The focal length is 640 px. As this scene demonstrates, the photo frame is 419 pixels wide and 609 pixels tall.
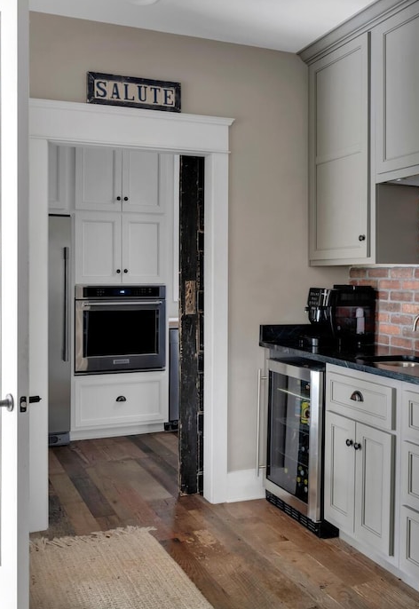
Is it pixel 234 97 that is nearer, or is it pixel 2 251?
pixel 2 251

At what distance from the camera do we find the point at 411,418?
2.53m

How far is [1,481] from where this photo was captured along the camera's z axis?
7.37 feet

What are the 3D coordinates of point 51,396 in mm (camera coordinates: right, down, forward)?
(-1174, 680, 4780)

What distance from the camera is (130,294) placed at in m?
4.97

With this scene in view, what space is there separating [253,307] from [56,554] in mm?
1639

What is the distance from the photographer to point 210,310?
3582 mm

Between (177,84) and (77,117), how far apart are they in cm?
59

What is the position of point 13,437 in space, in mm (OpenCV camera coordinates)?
(-654, 443, 2160)

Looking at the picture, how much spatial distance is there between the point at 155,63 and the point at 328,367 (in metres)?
1.84

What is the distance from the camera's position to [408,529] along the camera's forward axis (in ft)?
8.39

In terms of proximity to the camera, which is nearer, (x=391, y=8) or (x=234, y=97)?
(x=391, y=8)

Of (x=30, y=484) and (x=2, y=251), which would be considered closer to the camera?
(x=2, y=251)

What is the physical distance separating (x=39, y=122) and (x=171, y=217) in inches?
79.8

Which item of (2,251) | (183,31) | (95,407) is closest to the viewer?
(2,251)

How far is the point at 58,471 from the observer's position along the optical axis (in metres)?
4.18

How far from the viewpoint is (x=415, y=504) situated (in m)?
2.52

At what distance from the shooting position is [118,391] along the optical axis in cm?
499

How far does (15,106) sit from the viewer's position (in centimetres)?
211

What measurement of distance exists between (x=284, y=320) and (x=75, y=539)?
163 cm

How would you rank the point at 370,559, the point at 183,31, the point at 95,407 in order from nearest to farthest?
1. the point at 370,559
2. the point at 183,31
3. the point at 95,407

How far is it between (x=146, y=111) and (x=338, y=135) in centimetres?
104

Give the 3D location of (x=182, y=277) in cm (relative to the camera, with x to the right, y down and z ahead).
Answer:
(-15, -16, 367)
